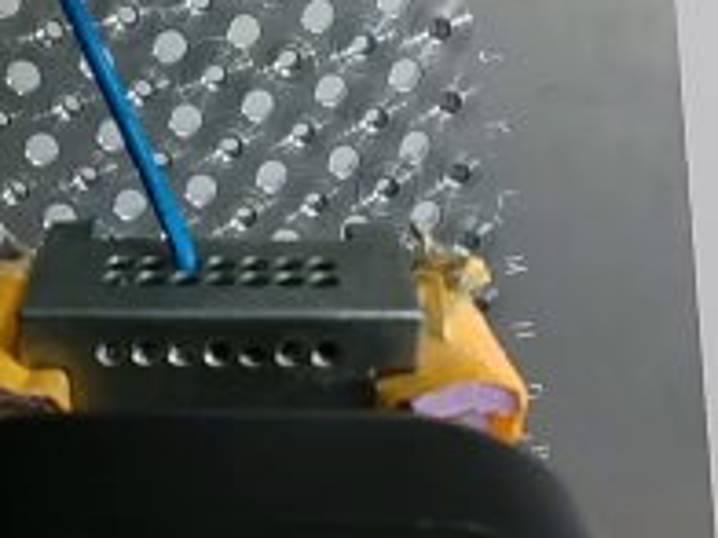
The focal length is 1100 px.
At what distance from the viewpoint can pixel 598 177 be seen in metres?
0.341

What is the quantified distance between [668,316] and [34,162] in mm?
200

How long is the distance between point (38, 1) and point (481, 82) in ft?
0.422

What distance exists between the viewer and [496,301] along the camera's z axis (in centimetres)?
35.0

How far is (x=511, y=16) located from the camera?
1.057ft

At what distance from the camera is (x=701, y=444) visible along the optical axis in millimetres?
376

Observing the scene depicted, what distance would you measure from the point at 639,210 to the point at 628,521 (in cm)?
10.7

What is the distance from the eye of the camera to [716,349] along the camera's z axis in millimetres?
373

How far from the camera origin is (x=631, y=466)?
374mm

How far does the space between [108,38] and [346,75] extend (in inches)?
2.74

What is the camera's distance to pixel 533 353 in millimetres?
357

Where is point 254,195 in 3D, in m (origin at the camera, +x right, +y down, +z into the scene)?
(-0.031, -0.022, 0.329)

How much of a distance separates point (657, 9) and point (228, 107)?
12.5cm

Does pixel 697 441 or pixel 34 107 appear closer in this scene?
pixel 34 107

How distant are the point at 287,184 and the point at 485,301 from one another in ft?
0.237

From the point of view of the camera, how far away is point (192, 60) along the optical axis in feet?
1.030

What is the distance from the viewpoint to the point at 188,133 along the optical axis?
0.320m

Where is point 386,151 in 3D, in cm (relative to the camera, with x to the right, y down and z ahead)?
(0.8, -3.5, 33.0)

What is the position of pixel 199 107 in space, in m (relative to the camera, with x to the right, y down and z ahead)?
(-0.046, -0.047, 0.319)
